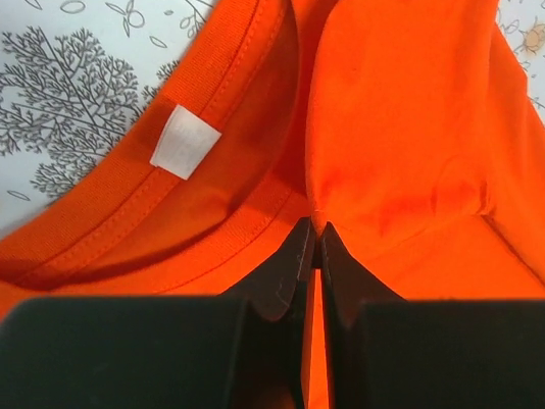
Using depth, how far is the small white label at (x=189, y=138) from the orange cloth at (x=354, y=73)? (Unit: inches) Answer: 3.1 in
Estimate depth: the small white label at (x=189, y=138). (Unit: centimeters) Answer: 16.4 cm
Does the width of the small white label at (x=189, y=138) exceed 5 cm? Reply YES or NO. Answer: NO
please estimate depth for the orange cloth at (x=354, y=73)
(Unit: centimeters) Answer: 18.3 cm
